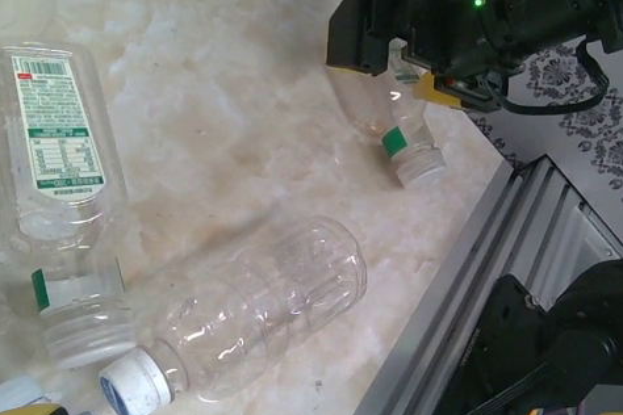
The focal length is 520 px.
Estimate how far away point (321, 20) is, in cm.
48.8
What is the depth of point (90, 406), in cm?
26.2
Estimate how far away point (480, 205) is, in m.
0.516
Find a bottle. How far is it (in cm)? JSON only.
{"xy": [313, 275], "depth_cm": 33.0}
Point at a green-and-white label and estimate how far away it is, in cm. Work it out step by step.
Pixel: (67, 175)
Edge pixels: (26, 133), (86, 119)
Size in the image = √((86 - 26)² + (133 - 119)²) = 62 px
Actual size ≈ 2.8 cm
Distance = focal length × actual size / size in the image = 520 × 2.8 / 62 = 23.5 cm
